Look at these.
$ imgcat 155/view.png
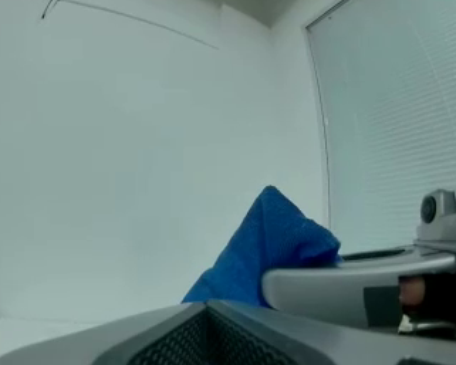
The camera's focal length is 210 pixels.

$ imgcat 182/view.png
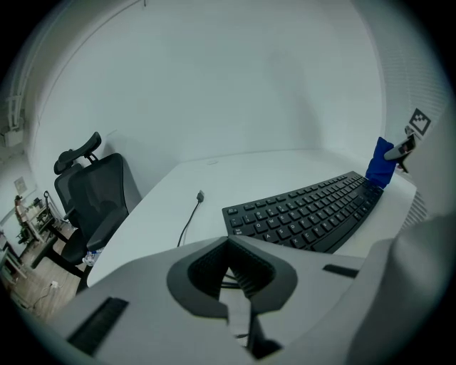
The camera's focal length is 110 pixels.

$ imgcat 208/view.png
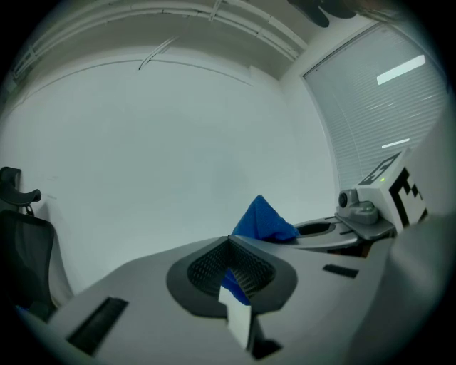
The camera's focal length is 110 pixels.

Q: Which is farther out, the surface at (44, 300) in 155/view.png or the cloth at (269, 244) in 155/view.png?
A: The surface at (44, 300) in 155/view.png.
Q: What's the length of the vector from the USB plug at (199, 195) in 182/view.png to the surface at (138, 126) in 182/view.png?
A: Roughly 597mm.
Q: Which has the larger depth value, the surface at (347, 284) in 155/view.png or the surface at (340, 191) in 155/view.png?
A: The surface at (340, 191) in 155/view.png.
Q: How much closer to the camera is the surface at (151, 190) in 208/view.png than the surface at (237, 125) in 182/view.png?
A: 105mm.
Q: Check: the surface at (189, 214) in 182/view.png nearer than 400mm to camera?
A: Yep.
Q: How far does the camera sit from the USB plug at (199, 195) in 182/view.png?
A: Roughly 234mm.
